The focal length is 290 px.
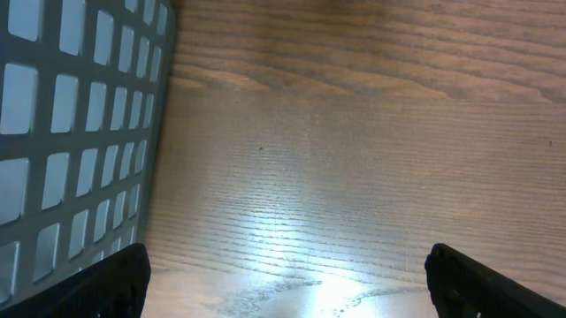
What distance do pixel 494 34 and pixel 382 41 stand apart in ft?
0.317

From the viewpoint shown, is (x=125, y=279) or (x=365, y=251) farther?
(x=365, y=251)

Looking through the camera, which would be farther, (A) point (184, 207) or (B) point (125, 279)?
(A) point (184, 207)

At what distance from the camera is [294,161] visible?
271 millimetres

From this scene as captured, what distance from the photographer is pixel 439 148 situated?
0.261 meters

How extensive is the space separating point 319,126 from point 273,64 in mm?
71

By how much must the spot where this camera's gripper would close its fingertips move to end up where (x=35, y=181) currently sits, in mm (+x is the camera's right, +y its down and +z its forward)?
(-108, -24, 29)

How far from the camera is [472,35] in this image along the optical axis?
24.9 centimetres

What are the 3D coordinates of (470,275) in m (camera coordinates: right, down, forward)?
(0.047, 0.029, 0.072)

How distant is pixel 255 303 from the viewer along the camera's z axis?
288mm

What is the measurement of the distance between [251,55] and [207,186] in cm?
13.1

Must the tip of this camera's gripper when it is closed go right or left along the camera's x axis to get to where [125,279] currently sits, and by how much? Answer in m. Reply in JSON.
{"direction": "left", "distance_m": 0.047}

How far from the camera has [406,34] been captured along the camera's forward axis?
0.828 feet

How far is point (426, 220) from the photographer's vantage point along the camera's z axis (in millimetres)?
269

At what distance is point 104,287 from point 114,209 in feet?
0.475

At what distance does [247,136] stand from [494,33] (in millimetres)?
237

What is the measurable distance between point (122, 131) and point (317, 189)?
0.550 feet

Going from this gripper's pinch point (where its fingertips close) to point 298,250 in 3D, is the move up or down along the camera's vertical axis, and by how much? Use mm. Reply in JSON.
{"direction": "down", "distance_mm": 54}

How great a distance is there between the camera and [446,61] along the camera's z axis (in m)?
0.253

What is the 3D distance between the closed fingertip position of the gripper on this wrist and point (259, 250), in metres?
0.196

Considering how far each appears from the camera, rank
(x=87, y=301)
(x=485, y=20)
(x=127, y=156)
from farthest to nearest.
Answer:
(x=485, y=20) > (x=127, y=156) > (x=87, y=301)

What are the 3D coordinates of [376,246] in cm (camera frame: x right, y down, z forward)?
(8.7, 8.3, 27.4)

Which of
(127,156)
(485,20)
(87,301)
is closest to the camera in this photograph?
(87,301)

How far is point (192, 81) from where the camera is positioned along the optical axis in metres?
0.268

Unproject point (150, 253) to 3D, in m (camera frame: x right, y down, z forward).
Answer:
(-0.136, 0.094, 0.289)

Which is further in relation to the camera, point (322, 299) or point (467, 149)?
point (322, 299)

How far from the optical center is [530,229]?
0.264m
